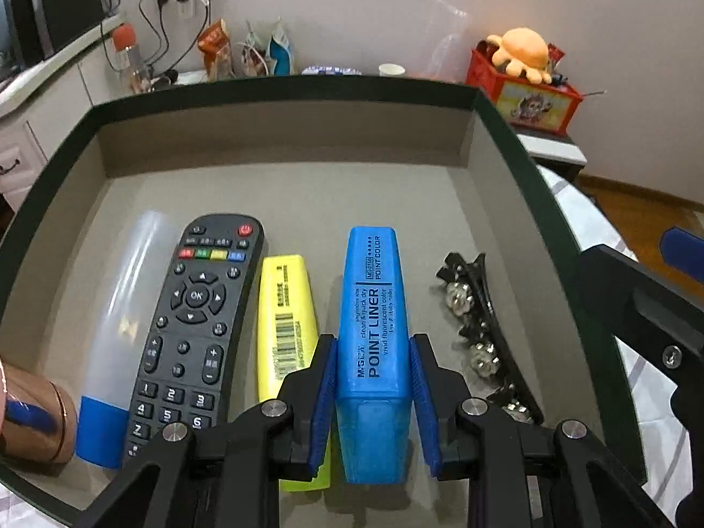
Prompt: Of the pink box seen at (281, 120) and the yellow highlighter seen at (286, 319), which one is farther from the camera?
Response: the pink box

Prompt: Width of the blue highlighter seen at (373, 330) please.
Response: 2.4 cm

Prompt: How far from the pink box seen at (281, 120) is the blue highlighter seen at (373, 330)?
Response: 15.4 cm

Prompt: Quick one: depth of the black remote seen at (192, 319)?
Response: 12.5 cm

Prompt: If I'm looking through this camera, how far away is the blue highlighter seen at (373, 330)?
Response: 11.1 cm

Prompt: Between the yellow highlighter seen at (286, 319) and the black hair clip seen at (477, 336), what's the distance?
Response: 8.2 cm

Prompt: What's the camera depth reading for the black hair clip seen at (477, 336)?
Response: 13.8 cm

